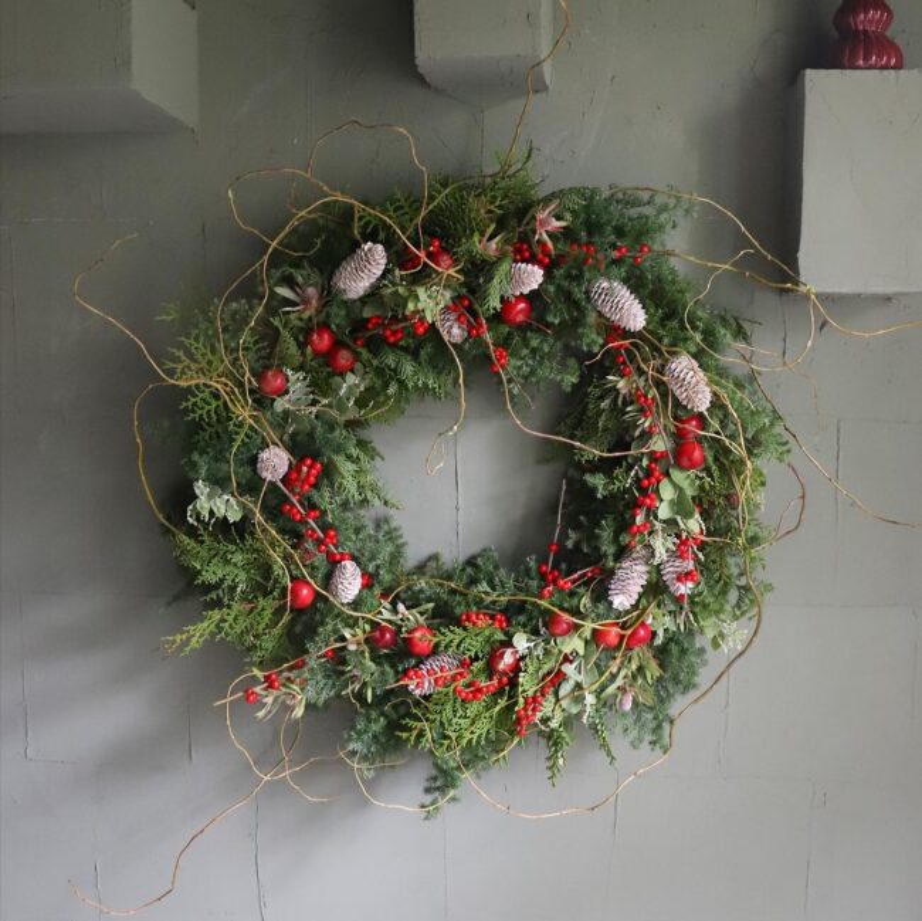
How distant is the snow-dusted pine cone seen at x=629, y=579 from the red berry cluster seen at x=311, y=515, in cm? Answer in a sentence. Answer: distance from the red berry cluster seen at x=311, y=515 to the snow-dusted pine cone seen at x=629, y=579 is roughly 27.7 cm
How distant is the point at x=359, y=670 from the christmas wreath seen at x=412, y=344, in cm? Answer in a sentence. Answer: distance from the christmas wreath seen at x=412, y=344 to the point at x=359, y=670 is roughly 28.4 cm
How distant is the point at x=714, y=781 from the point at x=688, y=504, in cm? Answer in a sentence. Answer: distance from the point at x=688, y=504 to the point at x=714, y=781 is roughly 29.2 cm
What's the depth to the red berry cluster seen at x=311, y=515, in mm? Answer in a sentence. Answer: From where the picture was taken, the red berry cluster seen at x=311, y=515 is about 1223 mm away.
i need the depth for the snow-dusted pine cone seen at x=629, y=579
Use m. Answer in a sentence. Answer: The camera is separated from the snow-dusted pine cone seen at x=629, y=579 by 1.213 m.
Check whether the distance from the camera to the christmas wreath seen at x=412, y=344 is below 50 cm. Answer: No
